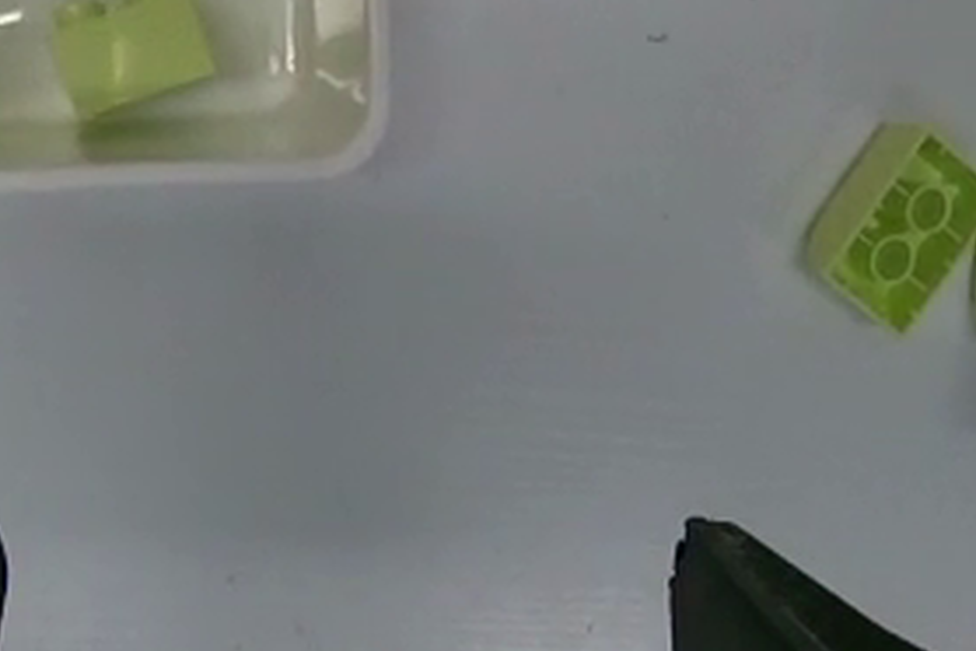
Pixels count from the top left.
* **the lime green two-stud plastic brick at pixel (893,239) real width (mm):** 38
